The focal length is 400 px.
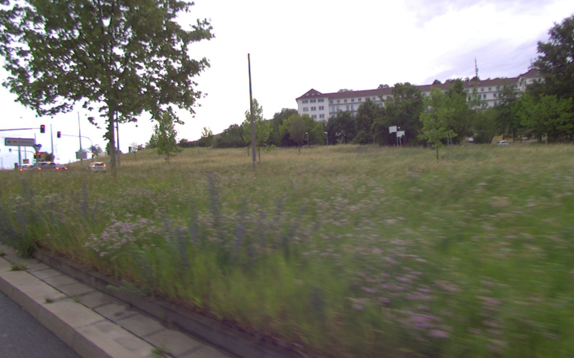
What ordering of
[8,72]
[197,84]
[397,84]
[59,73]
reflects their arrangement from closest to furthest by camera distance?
[59,73] < [8,72] < [197,84] < [397,84]

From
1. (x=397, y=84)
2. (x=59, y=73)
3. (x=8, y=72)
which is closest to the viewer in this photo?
(x=59, y=73)

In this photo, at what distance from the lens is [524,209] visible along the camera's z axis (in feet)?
12.9

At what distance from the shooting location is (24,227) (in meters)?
6.92

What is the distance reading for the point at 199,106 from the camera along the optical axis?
1694cm

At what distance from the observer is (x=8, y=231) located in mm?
7498

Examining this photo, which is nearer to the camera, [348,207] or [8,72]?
[348,207]

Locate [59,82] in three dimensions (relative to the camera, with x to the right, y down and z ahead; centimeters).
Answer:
(-655, -273, 1186)

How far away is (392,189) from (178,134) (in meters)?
55.7

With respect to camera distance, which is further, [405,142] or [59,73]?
[405,142]

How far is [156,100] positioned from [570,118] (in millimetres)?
45617

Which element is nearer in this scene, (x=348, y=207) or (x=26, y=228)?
(x=348, y=207)

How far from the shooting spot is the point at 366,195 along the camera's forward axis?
680 centimetres

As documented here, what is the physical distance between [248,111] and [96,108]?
95.0 ft

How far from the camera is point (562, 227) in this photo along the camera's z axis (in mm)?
3608

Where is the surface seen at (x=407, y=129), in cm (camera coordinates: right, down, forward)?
(2032, -811, 6645)

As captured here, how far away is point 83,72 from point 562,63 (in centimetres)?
4922

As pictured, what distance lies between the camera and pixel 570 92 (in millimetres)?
43603

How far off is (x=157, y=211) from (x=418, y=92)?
69224 millimetres

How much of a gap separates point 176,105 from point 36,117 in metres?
4.27

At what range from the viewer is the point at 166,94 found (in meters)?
14.3

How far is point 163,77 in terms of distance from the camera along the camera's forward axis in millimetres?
15138

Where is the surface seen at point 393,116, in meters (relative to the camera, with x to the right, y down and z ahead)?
(19.23, -10.91, 71.46)
